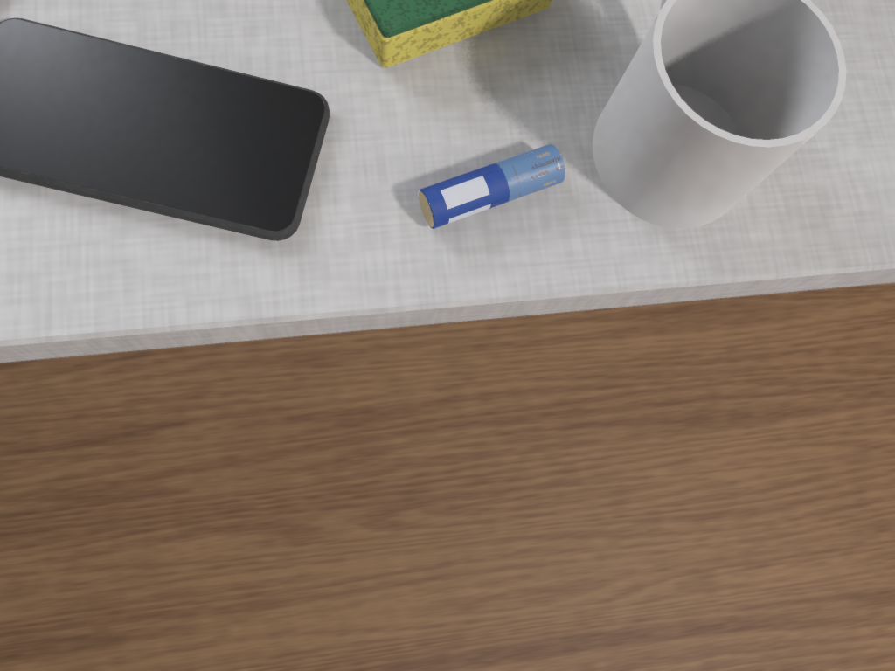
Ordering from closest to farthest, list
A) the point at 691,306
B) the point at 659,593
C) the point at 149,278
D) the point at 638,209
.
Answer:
1. the point at 149,278
2. the point at 638,209
3. the point at 659,593
4. the point at 691,306

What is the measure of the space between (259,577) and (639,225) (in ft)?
3.189

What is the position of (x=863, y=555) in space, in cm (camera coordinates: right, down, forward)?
(67.9, 35.9, 127.6)

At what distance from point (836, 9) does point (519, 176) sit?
209 millimetres

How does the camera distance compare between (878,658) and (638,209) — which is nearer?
(638,209)

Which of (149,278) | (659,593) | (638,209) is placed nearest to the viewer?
(149,278)

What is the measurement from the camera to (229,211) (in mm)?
336

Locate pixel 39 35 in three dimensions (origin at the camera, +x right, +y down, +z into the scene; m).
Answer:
(-0.181, -0.133, 0.347)

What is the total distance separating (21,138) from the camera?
13.14 inches

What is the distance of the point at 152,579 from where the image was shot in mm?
1147

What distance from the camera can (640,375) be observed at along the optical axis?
1.311 meters

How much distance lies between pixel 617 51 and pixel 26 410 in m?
1.107

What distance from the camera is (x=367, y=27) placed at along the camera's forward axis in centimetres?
36.2

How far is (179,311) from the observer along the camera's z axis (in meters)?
0.331

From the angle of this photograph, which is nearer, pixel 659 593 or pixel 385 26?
pixel 385 26

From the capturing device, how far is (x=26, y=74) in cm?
34.1

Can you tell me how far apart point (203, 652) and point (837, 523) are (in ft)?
3.334

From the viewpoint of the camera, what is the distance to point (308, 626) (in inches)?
45.46

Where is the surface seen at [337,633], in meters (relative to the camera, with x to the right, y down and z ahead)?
(-0.162, 0.441, 1.157)

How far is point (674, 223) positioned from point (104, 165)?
0.832 feet

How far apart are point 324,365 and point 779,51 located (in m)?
0.996

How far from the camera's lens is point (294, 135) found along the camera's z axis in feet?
1.143
